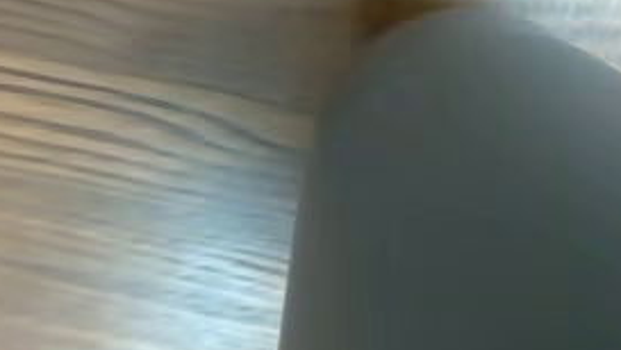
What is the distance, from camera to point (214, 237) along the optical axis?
0.774 ft

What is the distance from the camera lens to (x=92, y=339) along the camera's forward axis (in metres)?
0.255

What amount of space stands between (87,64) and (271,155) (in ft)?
0.196

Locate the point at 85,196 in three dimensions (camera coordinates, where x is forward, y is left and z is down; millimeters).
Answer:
(232, 72, 7)

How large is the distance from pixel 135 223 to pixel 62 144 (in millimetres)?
34

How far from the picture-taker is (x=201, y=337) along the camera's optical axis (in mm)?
252

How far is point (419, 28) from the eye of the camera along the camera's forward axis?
203 mm

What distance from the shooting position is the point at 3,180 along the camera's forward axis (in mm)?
231

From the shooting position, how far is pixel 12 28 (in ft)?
0.688

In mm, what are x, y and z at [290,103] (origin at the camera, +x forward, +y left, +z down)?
(216, 6, -20)

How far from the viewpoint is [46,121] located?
0.222 m

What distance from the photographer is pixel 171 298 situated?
0.247 metres

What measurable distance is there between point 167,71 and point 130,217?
0.166 ft

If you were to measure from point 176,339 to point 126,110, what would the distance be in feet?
0.277

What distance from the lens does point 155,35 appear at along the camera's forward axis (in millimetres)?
209

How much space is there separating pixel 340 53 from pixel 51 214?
0.106 m

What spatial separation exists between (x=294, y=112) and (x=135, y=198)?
58mm

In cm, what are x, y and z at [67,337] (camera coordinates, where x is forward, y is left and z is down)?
(25.6, 8.7, 5.8)
